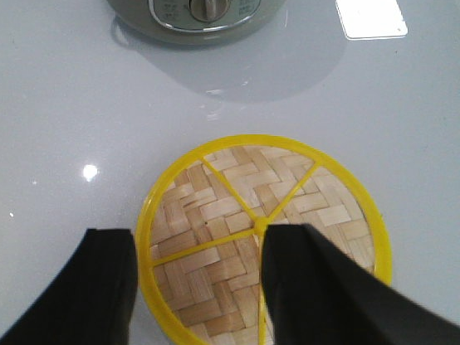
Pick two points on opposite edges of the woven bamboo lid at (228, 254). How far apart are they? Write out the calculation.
Real span ≈ 22.2 cm
Edges: (148, 304), (353, 177)
Apparent span = √((353 - 148)² + (304 - 177)²) = 241 px
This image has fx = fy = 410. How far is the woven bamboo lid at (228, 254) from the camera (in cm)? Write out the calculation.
Depth = focal length × real span / apparent span = 410 × 22.2 / 241 = 37.8 cm
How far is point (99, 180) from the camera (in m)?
0.42
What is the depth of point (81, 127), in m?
0.46
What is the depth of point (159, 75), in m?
0.49
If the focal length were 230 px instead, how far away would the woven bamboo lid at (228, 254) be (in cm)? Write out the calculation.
Depth = focal length × real span / apparent span = 230 × 22.2 / 241 = 21.2 cm
